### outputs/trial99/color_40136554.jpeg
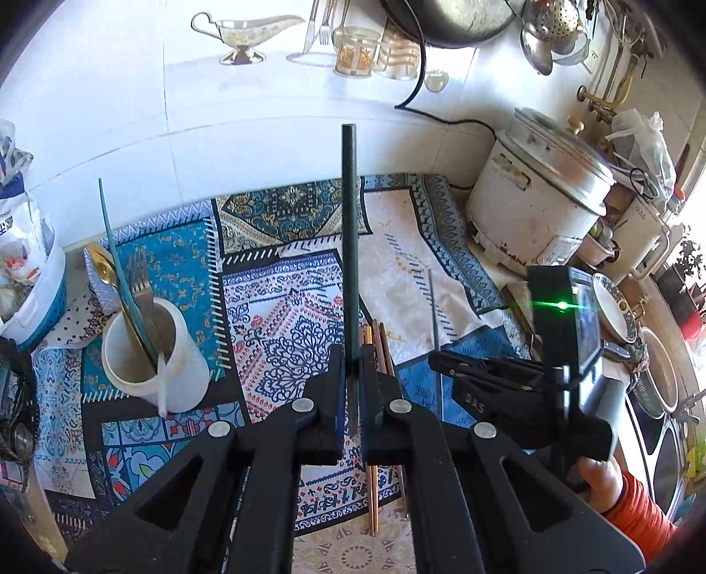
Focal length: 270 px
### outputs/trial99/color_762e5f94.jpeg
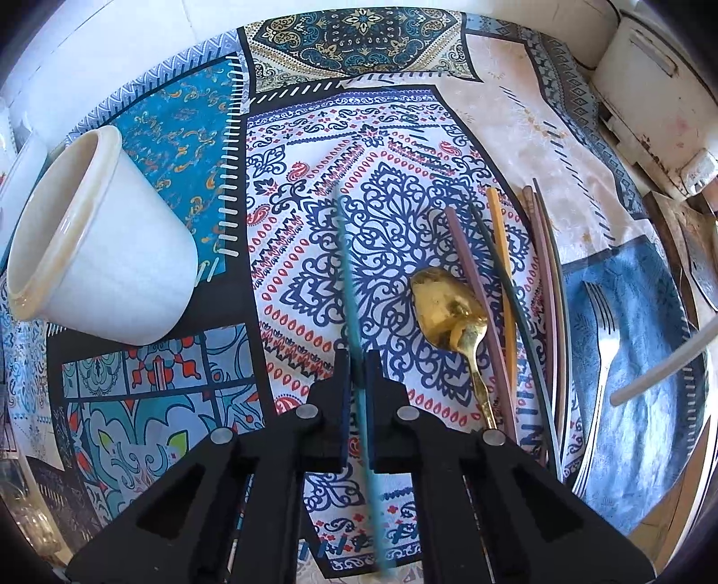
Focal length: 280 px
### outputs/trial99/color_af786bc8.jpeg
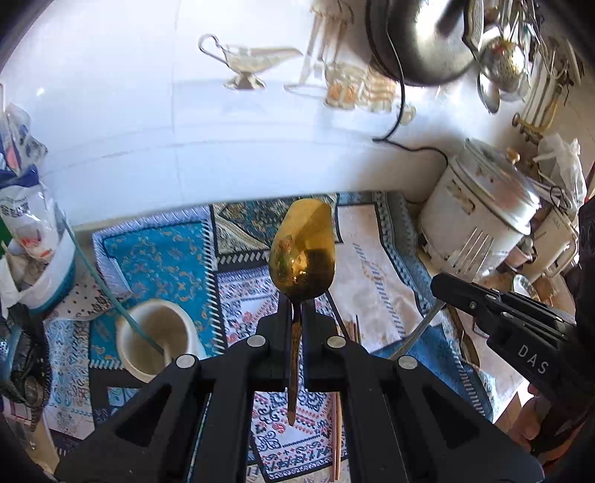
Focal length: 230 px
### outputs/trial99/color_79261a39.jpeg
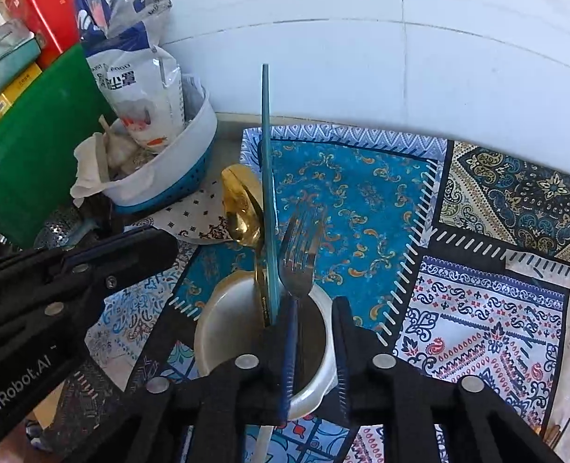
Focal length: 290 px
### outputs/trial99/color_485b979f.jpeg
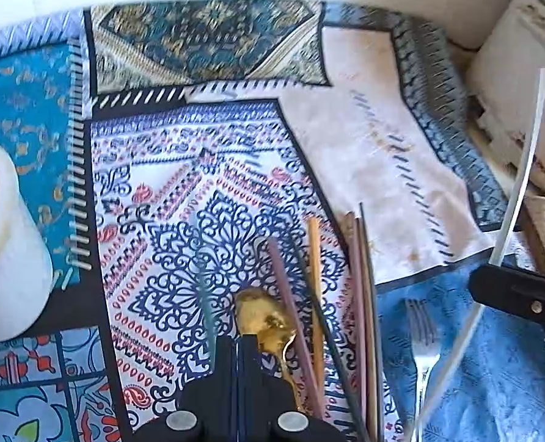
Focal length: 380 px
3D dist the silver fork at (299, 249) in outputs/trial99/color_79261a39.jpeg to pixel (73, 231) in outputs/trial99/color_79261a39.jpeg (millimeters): 342
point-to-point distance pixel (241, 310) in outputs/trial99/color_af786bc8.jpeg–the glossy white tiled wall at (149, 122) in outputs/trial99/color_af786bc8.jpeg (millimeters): 303
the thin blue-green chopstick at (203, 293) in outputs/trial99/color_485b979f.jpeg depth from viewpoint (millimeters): 232
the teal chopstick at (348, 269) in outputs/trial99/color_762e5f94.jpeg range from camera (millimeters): 143
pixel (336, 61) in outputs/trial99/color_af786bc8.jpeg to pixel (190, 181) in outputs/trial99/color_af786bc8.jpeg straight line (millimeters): 288
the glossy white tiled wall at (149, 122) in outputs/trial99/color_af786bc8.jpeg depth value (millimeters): 234
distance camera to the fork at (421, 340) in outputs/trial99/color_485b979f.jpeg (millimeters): 239
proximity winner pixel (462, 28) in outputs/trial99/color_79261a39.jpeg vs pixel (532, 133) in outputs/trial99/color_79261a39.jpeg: pixel (462, 28) in outputs/trial99/color_79261a39.jpeg
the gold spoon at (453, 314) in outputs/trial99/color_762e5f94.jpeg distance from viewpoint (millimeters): 130
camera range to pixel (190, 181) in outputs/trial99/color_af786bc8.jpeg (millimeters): 330
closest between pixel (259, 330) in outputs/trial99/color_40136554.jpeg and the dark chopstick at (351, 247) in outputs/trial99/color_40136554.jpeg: dark chopstick at (351, 247) in outputs/trial99/color_40136554.jpeg
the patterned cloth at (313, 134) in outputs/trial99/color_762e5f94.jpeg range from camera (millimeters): 174
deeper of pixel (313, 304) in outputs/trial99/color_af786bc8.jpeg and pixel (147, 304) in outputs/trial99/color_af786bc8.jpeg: pixel (147, 304) in outputs/trial99/color_af786bc8.jpeg
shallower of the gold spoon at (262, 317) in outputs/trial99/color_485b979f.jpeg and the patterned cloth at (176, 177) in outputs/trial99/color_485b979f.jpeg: gold spoon
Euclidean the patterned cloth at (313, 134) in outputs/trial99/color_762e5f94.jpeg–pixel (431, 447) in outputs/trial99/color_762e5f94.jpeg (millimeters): 196
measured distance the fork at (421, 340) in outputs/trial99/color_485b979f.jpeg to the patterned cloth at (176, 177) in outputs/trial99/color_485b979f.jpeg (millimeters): 213
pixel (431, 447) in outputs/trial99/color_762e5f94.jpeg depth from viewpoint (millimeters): 65
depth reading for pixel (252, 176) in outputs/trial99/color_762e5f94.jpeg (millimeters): 163
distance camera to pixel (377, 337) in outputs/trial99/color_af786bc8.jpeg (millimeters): 325
